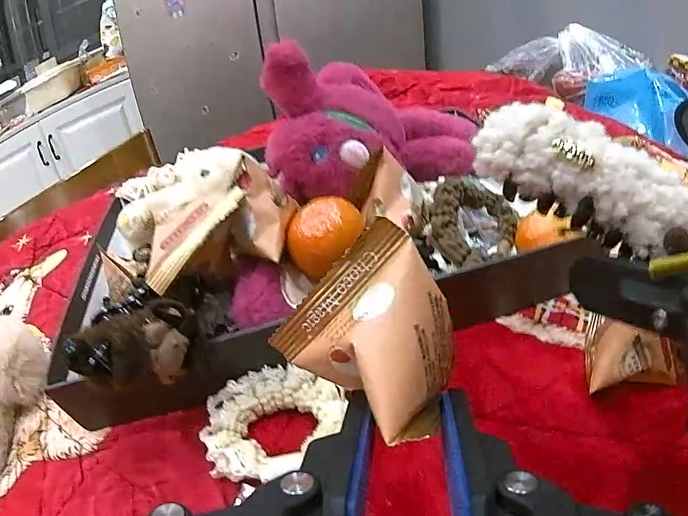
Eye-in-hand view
[request] If they were exactly equal in size, which would fill less of the frame: the magenta plush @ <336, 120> or the snack packet @ <375, 329>?
Options: the snack packet | the magenta plush
[reply] the magenta plush
[request] If a portrait-mode effect kept the foreground crisp and blurred the background, which of the snack packet @ <375, 329> or the magenta plush would end up sharper?
Options: the magenta plush | the snack packet
[reply] the snack packet
[request] Which is nearer the right edge of the frame, the cream scrunchie or the snack packet @ <375, 329>?
Options: the cream scrunchie | the snack packet
[reply] the snack packet
[request] If the snack packet @ <375, 329> stays put and the cream scrunchie is nudged so they separate, which way is the cream scrunchie nudged, left or right, as the camera sees it?
Options: right | left
[reply] left
[request] Panning which way, right or left, would be sensible if you want the black box @ <486, 292> centred in the shot?
Options: right | left
[reply] right
[request] If the image is read out row by row starting from the top, is the cream scrunchie reached after the magenta plush?
Options: no | yes
[reply] yes
